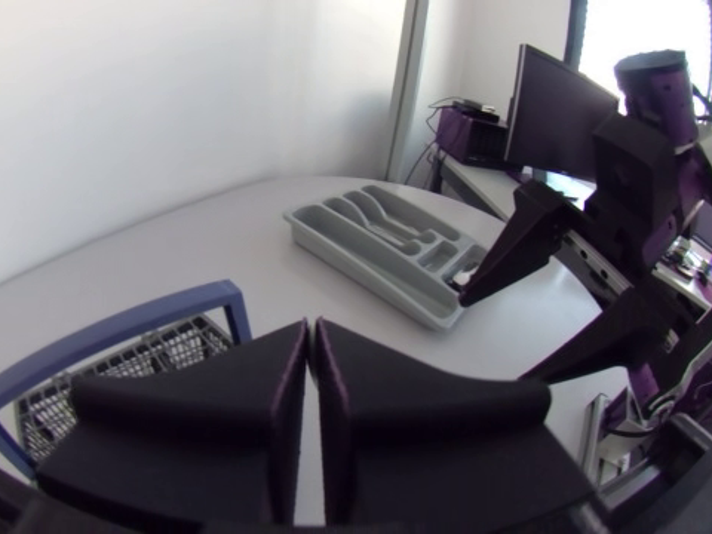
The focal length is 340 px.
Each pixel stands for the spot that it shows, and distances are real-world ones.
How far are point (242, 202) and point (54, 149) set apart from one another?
445 millimetres

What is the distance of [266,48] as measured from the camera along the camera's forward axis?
2.184ft

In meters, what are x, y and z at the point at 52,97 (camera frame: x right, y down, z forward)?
(-0.500, -0.281, 0.334)

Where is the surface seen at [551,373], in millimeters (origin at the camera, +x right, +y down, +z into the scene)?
(94, 51, 136)

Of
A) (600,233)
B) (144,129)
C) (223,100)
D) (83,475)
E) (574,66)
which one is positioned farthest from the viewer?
(574,66)

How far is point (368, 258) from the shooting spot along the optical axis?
24.53 inches

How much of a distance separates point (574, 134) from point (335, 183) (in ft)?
3.423

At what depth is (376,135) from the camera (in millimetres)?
1269

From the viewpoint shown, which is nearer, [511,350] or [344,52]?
[511,350]

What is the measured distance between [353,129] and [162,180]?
722 mm

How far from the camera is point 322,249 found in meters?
0.584

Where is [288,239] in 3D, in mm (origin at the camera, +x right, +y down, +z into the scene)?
(-131, -53, 644)

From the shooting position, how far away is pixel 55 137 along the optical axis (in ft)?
1.231

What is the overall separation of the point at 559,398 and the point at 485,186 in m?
0.884

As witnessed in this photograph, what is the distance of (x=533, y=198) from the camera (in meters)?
0.191

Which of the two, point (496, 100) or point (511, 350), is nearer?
point (511, 350)

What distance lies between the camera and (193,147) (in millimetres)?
653

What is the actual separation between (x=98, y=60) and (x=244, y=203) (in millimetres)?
460

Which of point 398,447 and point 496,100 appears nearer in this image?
point 398,447

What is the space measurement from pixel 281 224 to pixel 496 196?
0.764 meters

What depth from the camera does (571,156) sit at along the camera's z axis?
3.806 ft

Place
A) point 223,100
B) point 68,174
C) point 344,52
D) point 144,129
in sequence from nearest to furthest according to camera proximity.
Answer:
point 68,174
point 144,129
point 223,100
point 344,52

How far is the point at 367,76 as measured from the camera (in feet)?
3.418
